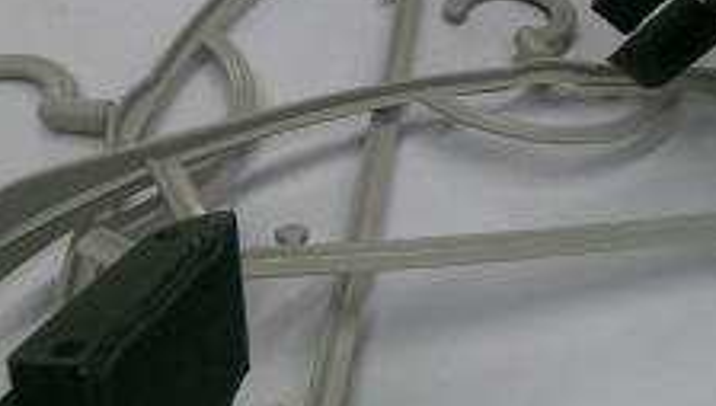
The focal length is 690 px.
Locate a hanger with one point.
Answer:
(519, 91)

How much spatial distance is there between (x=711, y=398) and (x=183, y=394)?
0.601 ft

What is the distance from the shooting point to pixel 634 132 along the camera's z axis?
0.28 metres

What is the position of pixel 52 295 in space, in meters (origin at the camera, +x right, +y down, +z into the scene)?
(-0.096, 0.030, 0.233)

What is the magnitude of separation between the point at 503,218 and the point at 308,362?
89mm

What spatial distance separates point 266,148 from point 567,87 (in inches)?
5.31

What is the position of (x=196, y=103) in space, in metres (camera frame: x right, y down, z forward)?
(-0.065, -0.041, 0.293)

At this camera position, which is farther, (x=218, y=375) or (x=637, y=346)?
(x=637, y=346)

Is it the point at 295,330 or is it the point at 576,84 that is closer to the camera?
the point at 295,330

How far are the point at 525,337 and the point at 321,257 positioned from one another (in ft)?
0.23

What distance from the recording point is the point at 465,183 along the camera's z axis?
265mm

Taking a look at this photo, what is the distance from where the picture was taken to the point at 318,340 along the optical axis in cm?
22.0

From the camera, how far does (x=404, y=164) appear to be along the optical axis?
272mm

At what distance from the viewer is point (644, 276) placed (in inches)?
9.24

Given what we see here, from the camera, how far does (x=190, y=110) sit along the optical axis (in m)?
0.29

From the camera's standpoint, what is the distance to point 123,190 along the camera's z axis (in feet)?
0.79

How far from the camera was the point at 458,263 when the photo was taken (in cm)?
22.3

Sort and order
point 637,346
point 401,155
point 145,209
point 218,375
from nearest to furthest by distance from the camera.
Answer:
point 218,375, point 637,346, point 145,209, point 401,155
